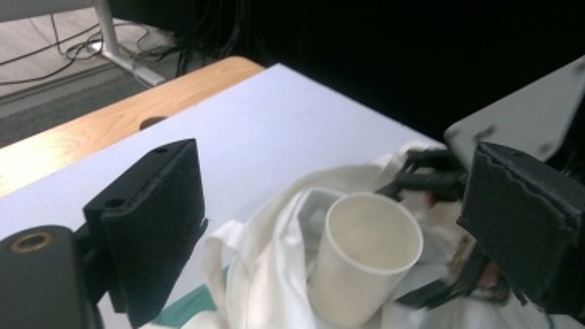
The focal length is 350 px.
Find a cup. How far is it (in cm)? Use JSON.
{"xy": [371, 239], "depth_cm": 30.0}
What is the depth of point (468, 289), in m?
0.247
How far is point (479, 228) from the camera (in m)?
0.094
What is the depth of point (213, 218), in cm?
36.8
